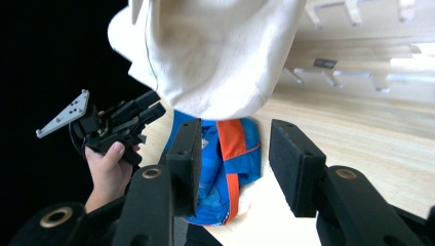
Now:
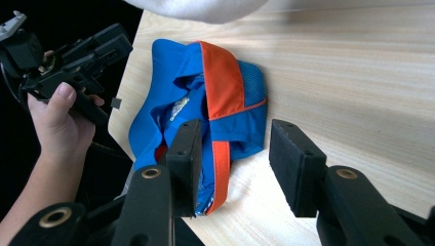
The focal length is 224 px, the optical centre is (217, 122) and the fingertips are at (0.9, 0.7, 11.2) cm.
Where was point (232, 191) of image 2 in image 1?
[242, 207]
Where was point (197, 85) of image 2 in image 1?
[211, 132]
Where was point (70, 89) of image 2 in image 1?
[121, 146]
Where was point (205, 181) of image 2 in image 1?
[222, 201]
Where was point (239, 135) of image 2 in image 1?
[244, 169]
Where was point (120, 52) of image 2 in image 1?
[157, 115]
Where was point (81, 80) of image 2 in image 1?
[129, 139]
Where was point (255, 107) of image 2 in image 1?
[253, 150]
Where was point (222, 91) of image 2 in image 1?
[230, 140]
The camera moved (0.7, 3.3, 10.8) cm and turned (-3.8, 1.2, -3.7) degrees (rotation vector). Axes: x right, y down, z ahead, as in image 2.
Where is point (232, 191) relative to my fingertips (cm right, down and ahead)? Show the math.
Match in image 1: (242, 207)
Lens distortion: small
Corrected for the turn = (242, 207) rotated by (3.8, -1.2, 3.7) degrees = (232, 192)
Parallax in y = 192 − 191 = 1 px, too small to triangulate
Depth by eye ≈ 21.9 cm
Right of the camera = (x − centre x) × depth ÷ focal length = (232 − 217) × 21.9 ÷ 224 = 1.5 cm
Down from the camera = (y − centre y) × depth ÷ focal length = (191 − 122) × 21.9 ÷ 224 = 6.7 cm
Offset = (right, down, depth) − fingertips = (1.5, 6.7, 21.9) − (0.9, 0.7, 11.2) = (0.6, 6.0, 10.7) cm
Between the fingers? no
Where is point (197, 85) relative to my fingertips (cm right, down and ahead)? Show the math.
Match in image 1: (211, 132)
Lens distortion: small
Corrected for the turn = (211, 132) rotated by (3.8, -1.2, 3.7) degrees = (206, 117)
Parallax in y = 117 − 85 = 32 px
Pixels from centre = 117 − 122 = -5 px
Depth = (focal length × move down − pixels from centre × move ahead) ÷ parallax = (224 × 3.3 − (-5) × 10.8) ÷ 32 = (739.2 − (-54)) ÷ 32 = 793.2 ÷ 32 = 24.8 cm
Right of the camera = (x − centre x) × depth ÷ focal length = (197 − 217) × 24.8 ÷ 224 = -2.2 cm
Down from the camera = (y − centre y) × depth ÷ focal length = (85 − 122) × 24.8 ÷ 224 = -4.1 cm
Offset = (right, down, depth) − fingertips = (-2.2, -4.1, 24.8) − (0.9, 0.7, 11.2) = (-3.1, -4.8, 13.6) cm
Between the fingers? no
